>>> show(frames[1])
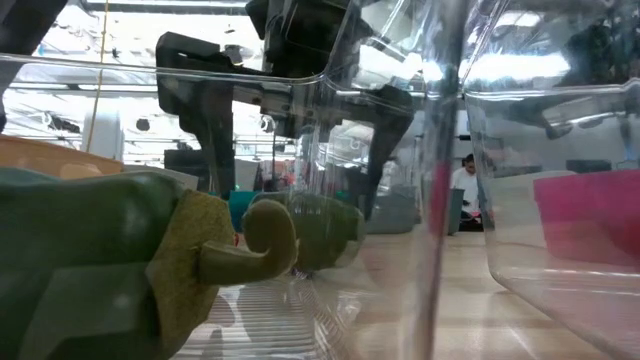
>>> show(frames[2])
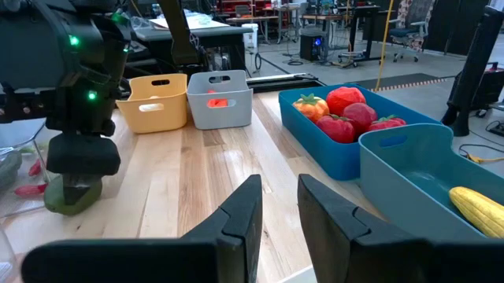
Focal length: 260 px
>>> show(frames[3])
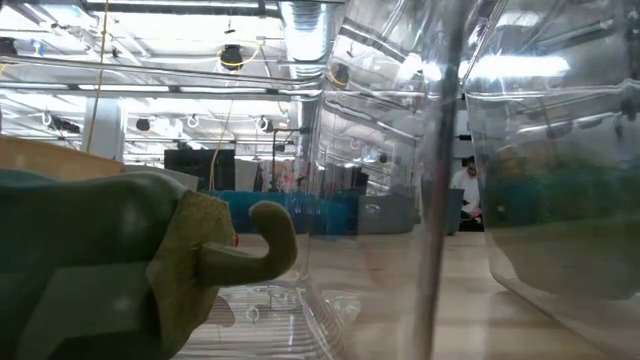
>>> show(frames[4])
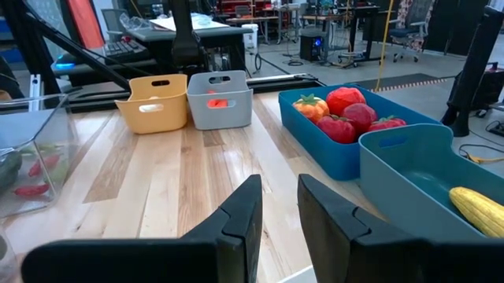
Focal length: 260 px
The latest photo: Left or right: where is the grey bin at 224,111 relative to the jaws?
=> Left
